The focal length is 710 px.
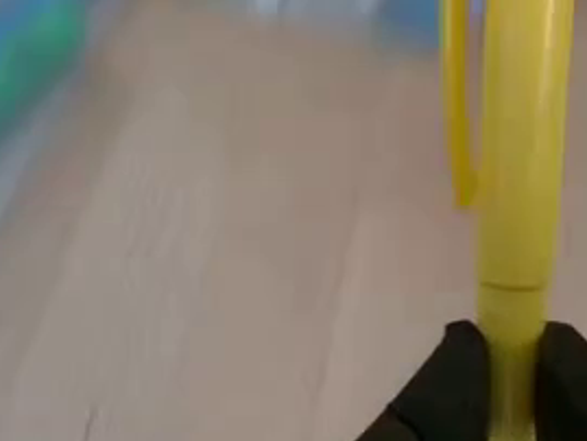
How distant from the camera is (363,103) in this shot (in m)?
0.277

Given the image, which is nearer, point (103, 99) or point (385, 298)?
point (385, 298)

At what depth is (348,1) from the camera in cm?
27.3

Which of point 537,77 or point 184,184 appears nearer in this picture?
point 537,77

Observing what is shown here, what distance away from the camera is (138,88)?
0.290 metres

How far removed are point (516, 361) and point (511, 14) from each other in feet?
0.146

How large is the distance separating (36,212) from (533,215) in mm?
216

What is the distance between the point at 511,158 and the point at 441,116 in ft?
0.625

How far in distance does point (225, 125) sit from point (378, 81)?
0.061 metres

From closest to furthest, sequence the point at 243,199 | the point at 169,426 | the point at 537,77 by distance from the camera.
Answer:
the point at 537,77 < the point at 169,426 < the point at 243,199

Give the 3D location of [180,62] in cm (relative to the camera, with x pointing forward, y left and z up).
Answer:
(29.5, 4.3, 6.2)

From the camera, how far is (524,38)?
0.080m

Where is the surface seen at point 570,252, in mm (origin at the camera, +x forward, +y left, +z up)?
(237, -98, -11)

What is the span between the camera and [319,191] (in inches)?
10.23

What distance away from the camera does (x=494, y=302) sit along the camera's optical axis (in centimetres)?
9.1

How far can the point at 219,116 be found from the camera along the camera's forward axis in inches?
11.02

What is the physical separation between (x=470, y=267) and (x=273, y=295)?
0.067m

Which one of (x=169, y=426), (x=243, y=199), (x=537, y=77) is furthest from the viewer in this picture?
(x=243, y=199)

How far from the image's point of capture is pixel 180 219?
0.260m

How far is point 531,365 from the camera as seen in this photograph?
0.091 metres

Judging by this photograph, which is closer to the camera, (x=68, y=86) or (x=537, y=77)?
(x=537, y=77)

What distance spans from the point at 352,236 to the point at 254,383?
0.060 m

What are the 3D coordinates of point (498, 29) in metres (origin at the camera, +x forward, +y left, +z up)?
(0.082, -0.024, 0.023)
